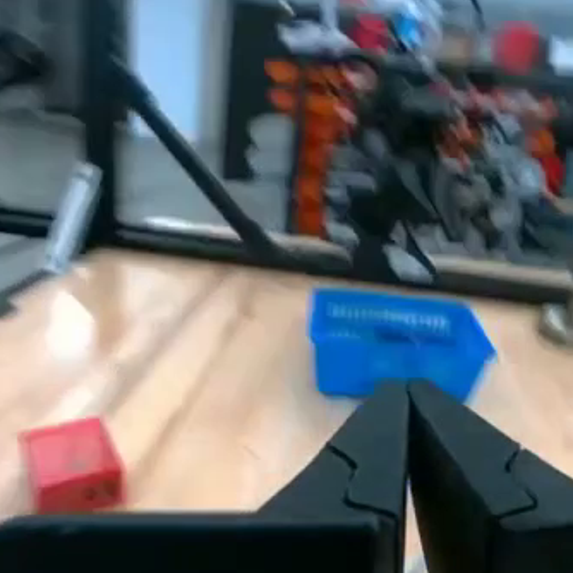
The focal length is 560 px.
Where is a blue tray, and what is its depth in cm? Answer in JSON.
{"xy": [364, 321], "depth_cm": 53.8}
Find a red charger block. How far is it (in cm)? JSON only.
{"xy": [74, 464], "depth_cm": 31.4}
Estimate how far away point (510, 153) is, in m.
2.165
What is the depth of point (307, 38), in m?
2.339
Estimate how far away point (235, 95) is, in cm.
366.6
